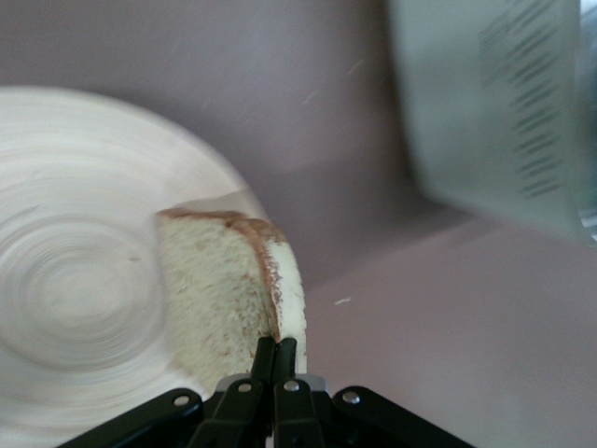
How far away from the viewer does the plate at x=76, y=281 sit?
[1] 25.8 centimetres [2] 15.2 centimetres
[1]
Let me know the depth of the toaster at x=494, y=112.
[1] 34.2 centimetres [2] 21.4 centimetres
[2]
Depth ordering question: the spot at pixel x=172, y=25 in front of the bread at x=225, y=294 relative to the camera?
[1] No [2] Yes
[1]
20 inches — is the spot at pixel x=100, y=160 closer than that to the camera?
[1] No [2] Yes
[2]
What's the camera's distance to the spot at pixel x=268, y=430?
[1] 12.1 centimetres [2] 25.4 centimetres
[1]
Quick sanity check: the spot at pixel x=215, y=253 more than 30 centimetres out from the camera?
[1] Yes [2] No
[2]
